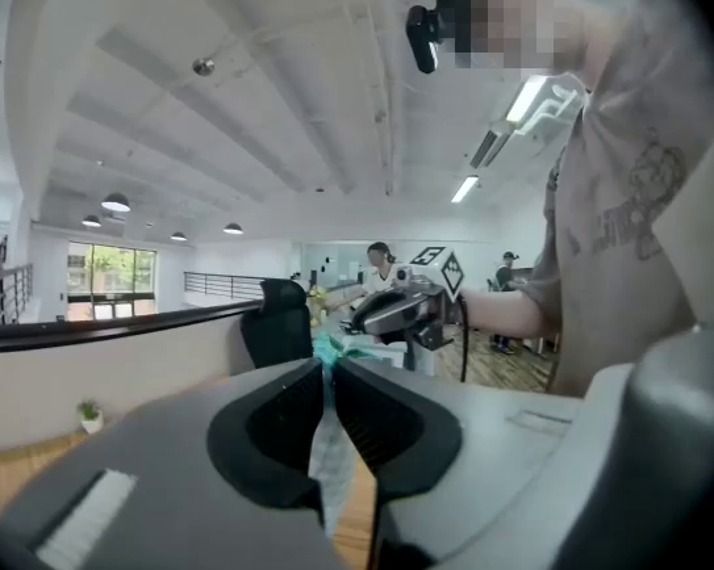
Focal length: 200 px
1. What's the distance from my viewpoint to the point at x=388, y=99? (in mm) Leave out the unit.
1889
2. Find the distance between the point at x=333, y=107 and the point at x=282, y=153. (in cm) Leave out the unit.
168.9
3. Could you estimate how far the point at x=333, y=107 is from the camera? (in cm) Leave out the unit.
224.7
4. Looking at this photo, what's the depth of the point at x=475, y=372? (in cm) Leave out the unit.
257.2
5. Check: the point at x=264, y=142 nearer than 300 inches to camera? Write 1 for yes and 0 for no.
1
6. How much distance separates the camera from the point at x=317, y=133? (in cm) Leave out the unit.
280.8
